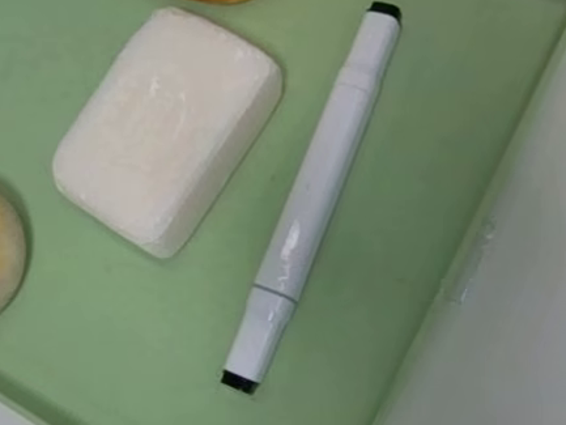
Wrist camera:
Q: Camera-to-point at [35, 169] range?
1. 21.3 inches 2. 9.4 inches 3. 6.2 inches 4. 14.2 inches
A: 4
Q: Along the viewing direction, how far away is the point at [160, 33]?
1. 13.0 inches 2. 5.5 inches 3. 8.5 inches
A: 1
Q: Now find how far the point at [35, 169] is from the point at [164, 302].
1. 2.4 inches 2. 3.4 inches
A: 2
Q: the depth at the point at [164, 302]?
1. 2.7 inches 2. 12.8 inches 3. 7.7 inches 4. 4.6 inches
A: 2
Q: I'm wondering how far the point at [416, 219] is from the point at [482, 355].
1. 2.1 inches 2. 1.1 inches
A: 1
